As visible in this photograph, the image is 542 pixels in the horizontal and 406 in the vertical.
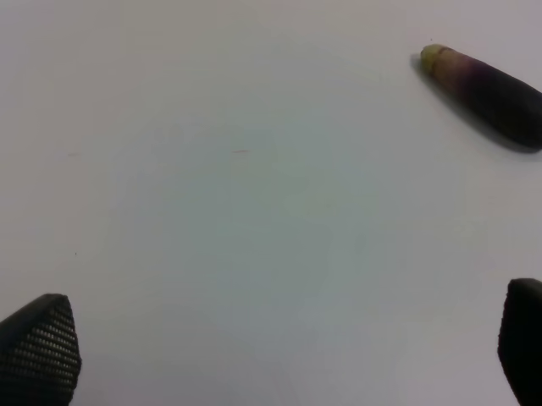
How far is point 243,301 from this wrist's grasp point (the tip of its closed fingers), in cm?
25.1

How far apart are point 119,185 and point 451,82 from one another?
0.310 metres

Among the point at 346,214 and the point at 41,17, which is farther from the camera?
the point at 41,17

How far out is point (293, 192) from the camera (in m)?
0.422

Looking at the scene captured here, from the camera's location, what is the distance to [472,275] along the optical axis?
39.1 centimetres

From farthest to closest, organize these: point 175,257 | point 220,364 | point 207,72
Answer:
point 207,72 → point 175,257 → point 220,364

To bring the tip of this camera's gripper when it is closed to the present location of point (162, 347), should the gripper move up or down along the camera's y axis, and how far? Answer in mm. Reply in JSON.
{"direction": "down", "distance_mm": 67}

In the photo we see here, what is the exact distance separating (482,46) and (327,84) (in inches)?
6.87

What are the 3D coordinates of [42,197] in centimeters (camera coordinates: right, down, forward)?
(-17.8, -0.5, 40.1)

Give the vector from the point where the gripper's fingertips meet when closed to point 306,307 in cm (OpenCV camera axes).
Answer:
(1.9, 4.6, 24.8)

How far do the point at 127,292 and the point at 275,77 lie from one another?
9.72 inches

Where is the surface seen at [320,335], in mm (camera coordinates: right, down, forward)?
(32, 91, 357)

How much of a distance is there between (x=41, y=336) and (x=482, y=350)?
328 millimetres

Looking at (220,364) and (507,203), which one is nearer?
(220,364)

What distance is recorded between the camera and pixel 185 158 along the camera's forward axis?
0.433 m

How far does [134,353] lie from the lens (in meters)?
0.341

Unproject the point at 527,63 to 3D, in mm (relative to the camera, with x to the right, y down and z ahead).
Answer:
(255, -141, 524)

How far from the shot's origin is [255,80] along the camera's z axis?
48.8 centimetres

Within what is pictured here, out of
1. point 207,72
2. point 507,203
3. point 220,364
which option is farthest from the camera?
point 207,72

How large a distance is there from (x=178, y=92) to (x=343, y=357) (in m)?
0.275

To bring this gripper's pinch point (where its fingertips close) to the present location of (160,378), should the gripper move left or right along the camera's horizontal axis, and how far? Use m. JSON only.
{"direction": "left", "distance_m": 0.076}

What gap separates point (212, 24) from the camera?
1.733ft

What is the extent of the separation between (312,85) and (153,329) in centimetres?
26.9

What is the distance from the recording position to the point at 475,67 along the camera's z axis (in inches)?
18.49

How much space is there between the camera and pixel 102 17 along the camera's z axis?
52.2 centimetres

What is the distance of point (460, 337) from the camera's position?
364mm

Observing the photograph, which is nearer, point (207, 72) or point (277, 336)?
point (277, 336)
